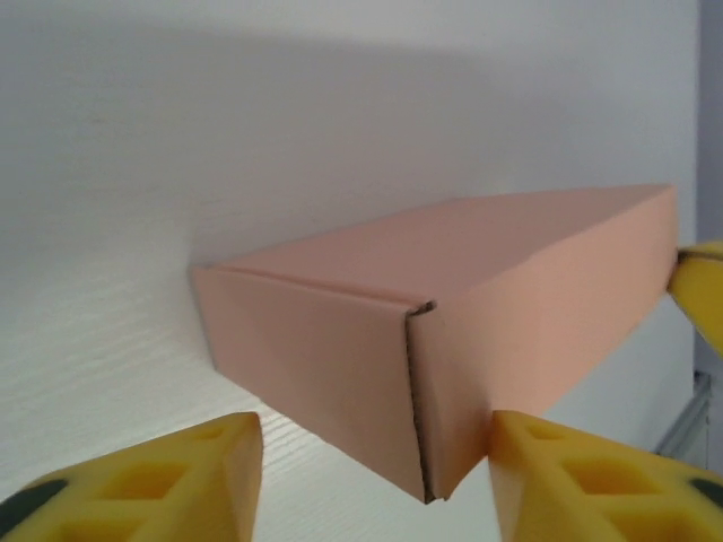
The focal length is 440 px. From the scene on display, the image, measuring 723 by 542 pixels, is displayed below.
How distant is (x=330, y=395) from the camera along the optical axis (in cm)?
9.9

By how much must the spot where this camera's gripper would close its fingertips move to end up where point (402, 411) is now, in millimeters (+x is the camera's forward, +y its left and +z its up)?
(-12, -6, 9)

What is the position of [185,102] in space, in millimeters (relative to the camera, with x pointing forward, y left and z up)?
(146, 57, 56)

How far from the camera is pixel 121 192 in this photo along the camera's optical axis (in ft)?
0.44

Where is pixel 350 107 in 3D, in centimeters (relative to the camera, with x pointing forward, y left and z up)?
(19.3, 0.3, 7.1)

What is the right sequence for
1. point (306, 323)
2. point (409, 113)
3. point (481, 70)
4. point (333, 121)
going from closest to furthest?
point (306, 323) < point (333, 121) < point (409, 113) < point (481, 70)

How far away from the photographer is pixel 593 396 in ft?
1.26

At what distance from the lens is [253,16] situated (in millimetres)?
160

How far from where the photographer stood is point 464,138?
0.25 metres

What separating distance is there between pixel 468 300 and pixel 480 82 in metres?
0.22

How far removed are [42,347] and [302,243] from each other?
85 millimetres

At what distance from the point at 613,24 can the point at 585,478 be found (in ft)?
1.42

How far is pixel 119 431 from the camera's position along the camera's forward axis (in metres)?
0.14

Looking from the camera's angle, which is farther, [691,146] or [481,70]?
[691,146]

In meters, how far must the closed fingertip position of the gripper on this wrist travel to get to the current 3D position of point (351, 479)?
0.13

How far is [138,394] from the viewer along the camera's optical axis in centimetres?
14.2

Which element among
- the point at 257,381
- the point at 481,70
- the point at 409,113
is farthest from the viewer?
the point at 481,70

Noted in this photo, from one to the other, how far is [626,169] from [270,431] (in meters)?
0.41

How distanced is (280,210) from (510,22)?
206mm

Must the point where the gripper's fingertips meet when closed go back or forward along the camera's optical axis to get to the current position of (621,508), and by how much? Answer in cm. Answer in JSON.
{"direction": "back", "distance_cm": 3.6}

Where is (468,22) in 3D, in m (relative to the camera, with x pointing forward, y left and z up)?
(0.245, -0.062, 0.139)

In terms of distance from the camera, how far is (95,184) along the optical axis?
0.13 metres

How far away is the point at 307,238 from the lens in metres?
0.17

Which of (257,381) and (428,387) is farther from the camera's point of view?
(257,381)

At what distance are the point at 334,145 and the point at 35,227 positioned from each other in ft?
0.37

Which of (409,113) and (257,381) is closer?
(257,381)

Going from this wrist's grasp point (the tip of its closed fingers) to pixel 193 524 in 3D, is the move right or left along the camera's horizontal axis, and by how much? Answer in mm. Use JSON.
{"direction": "left", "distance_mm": 25}
